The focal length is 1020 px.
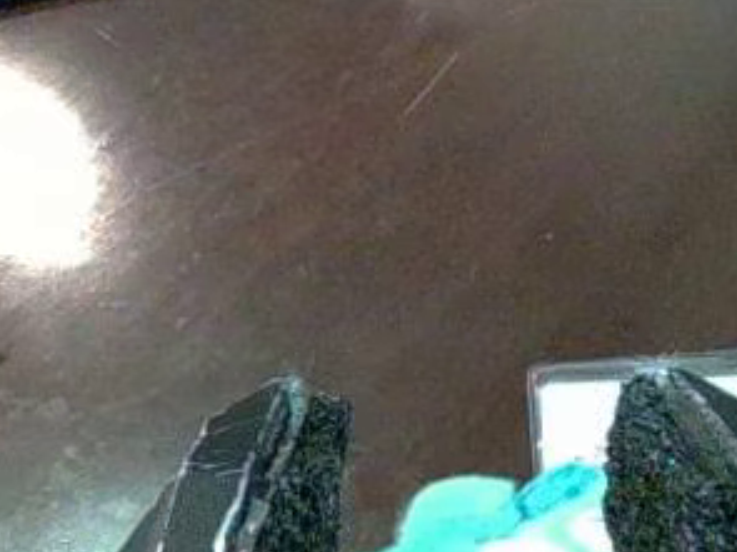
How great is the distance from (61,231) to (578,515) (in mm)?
188

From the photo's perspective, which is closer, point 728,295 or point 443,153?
point 728,295

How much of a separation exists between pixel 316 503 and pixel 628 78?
225 millimetres

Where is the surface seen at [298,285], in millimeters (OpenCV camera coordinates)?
(-18, 3, 262)

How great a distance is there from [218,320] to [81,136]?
0.106m

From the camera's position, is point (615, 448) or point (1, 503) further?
point (1, 503)

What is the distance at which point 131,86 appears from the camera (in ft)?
1.128

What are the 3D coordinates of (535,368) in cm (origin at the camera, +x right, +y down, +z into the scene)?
(3.8, 2.1, 22.8)

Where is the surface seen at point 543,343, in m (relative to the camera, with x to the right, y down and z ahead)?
(0.040, 0.015, 0.232)

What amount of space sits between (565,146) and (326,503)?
0.195m

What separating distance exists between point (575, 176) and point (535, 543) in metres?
0.135

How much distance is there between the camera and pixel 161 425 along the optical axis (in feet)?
0.778

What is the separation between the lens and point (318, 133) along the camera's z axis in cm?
30.5

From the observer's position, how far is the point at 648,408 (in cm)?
10.3

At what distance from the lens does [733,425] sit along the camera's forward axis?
0.297 feet

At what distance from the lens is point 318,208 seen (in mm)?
282

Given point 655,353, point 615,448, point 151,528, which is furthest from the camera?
point 655,353

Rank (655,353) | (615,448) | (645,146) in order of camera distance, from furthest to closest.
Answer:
(645,146) > (655,353) > (615,448)

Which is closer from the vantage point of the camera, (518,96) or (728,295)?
(728,295)

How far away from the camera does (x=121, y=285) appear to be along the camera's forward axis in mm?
274

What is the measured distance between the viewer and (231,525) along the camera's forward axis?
0.267ft

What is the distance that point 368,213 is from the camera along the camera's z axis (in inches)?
10.87

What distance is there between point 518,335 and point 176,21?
0.199 meters
